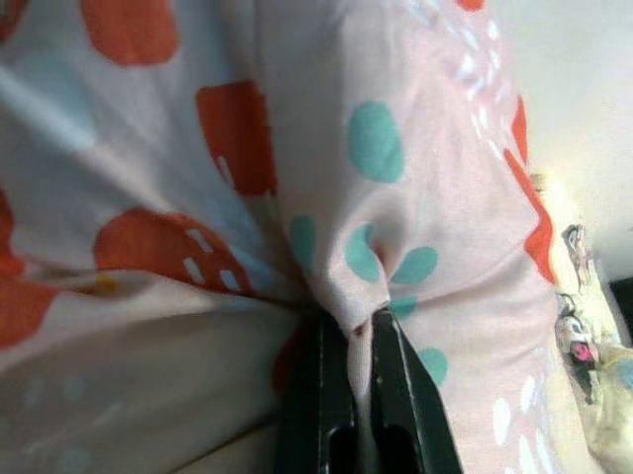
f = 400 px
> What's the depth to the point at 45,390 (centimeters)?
8.3
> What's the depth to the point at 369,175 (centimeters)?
7.4
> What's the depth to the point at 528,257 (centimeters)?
12.7
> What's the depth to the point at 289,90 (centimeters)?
7.8
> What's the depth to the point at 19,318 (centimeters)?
8.3
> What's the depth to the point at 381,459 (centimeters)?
7.0
